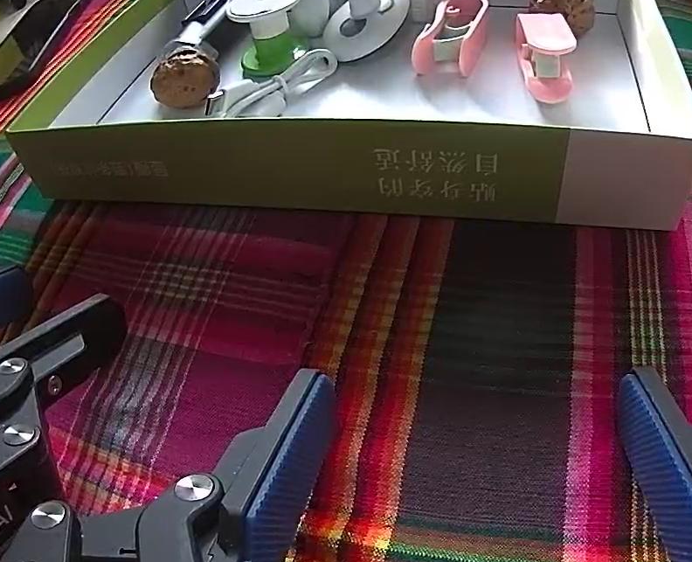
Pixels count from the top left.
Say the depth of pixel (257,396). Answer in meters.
0.13 m
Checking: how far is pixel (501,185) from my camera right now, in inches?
5 in
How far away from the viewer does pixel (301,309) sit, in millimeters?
147 mm
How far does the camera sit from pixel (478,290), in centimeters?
14 cm
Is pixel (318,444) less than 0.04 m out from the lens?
No
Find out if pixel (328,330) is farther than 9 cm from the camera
Yes
